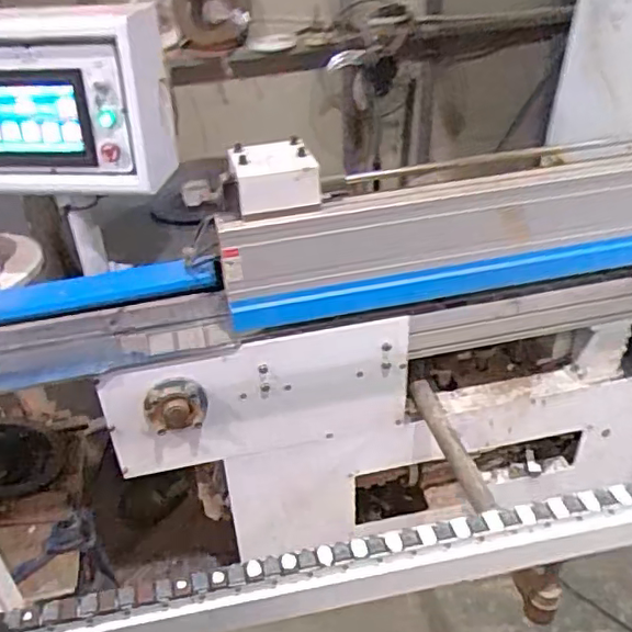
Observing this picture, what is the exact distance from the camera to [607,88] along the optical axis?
1620 millimetres

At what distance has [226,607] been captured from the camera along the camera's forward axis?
33.33 inches

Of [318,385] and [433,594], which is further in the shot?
[433,594]

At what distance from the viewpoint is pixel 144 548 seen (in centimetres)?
188.8

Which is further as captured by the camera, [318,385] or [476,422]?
[476,422]

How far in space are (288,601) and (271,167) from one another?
773mm

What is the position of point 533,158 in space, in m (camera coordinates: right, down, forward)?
(0.432, -0.312, 1.296)

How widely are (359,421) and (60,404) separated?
1.09m

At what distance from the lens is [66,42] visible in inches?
50.61

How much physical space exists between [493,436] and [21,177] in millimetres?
1274

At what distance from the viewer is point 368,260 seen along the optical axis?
4.142 feet

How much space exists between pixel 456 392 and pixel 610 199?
55.6cm

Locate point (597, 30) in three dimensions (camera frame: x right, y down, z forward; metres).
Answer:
(0.668, -0.679, 1.572)

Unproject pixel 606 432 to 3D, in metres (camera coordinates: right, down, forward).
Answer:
(0.745, 0.301, 1.660)

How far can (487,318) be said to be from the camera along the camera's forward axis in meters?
1.40

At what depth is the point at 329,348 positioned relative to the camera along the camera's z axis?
135.0 cm

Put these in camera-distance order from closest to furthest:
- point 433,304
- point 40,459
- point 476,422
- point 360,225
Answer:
point 360,225 < point 433,304 < point 476,422 < point 40,459

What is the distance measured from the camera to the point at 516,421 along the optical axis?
1.59 m

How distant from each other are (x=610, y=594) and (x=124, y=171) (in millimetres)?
1586

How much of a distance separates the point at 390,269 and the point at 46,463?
4.422ft

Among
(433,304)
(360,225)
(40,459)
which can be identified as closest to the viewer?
(360,225)

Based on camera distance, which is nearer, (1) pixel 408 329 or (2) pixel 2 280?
(1) pixel 408 329

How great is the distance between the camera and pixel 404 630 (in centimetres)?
158.9
